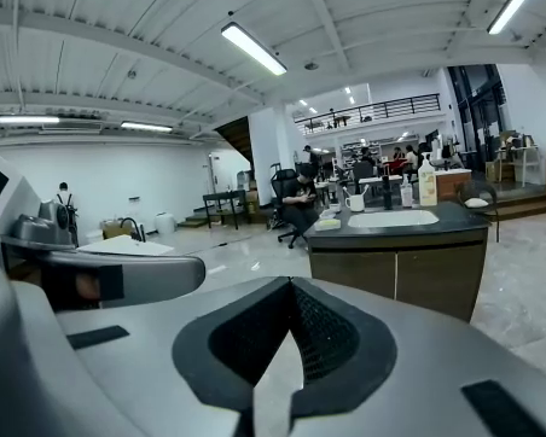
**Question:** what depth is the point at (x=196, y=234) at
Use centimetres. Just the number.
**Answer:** 421.1

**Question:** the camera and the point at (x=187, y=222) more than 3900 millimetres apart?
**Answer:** yes

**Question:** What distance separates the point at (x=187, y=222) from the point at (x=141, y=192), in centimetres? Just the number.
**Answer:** 153.0

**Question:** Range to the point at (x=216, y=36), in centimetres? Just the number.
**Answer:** 157.5

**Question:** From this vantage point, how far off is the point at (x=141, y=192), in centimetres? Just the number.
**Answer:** 446.9

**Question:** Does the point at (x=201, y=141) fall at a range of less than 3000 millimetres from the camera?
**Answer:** no

